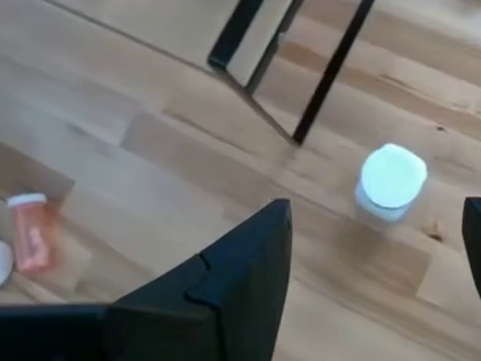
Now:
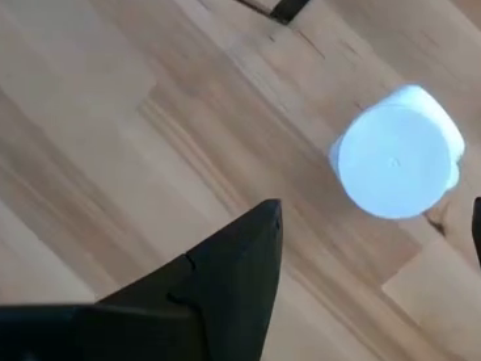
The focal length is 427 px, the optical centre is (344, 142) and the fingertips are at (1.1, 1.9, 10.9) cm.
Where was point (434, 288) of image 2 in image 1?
[450, 279]
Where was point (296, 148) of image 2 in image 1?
[329, 219]
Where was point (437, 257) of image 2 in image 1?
[443, 258]
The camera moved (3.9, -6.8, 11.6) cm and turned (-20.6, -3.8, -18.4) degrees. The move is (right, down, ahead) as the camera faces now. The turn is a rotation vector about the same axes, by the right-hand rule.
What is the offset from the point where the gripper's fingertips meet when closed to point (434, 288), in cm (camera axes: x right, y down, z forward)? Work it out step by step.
Match in image 1: (450, 279)
Lens distortion: small
Without the rotation = (450, 279) rotated by (20.6, 3.8, 18.4) degrees = (450, 154)
Disparity in y = 154 − 288 = -134 px
Pixels from centre = 154 − 142 = 12 px
Depth = (focal length × move down − pixels from centre × move ahead) / disparity = (427 × (-6.8) − 12 × 11.6) / (-134) = (-2903.6 − 139.2) / (-134) = -3042.8 / (-134) = 22.7 cm
Right of the camera = (x − centre x) × depth / focal length = (434 − 344) × 22.7 / 427 = 4.8 cm
Down from the camera = (y − centre y) × depth / focal length = (288 − 142) × 22.7 / 427 = 7.8 cm
Offset = (right, down, depth) − fingertips = (4.8, 7.8, 22.7) − (1.1, 1.9, 10.9) = (3.7, 5.9, 11.8) cm
Between the fingers? no
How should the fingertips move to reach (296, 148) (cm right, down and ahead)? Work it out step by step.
Match in image 1: (329, 219)
Lens distortion: small
Without the rotation = (329, 219) rotated by (20.6, 3.8, 18.4) degrees = (358, 62)
Disparity in y = 62 − 148 = -86 px
Pixels from centre = 62 − 142 = -80 px
Depth = (focal length × move down − pixels from centre × move ahead) / disparity = (427 × (-6.8) − (-80) × 11.6) / (-86) = (-2903.6 − (-928)) / (-86) = -1975.6 / (-86) = 23.0 cm
Right of the camera = (x − centre x) × depth / focal length = (296 − 344) × 23.0 / 427 = -2.6 cm
Down from the camera = (y − centre y) × depth / focal length = (148 − 142) × 23.0 / 427 = 0.3 cm
Offset = (right, down, depth) − fingertips = (-2.6, 0.3, 23.0) − (1.1, 1.9, 10.9) = (-3.7, -1.6, 12.1) cm
Between the fingers? no
